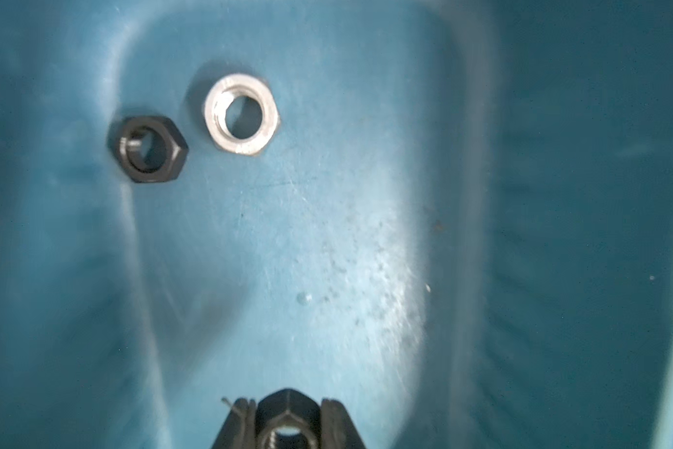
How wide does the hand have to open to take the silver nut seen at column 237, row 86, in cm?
around 2.4 centimetres
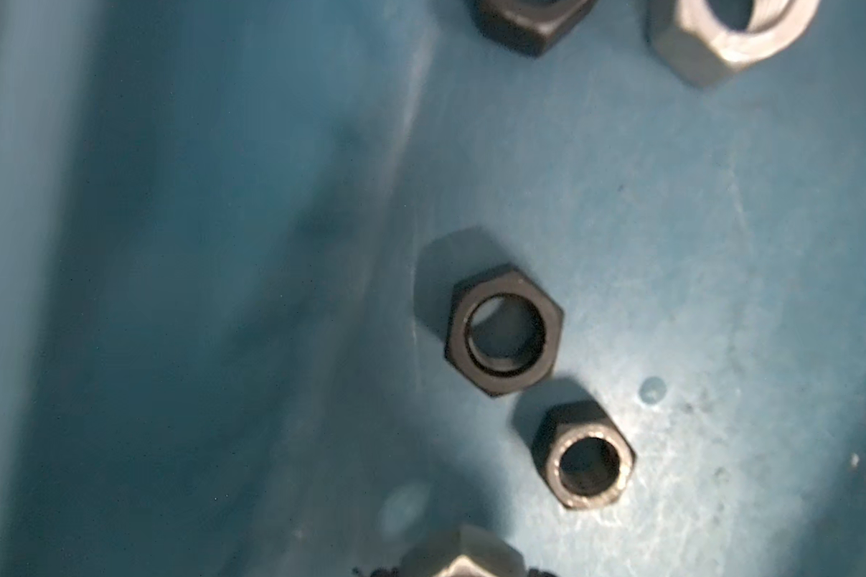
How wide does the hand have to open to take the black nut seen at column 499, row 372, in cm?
around 2.3 centimetres
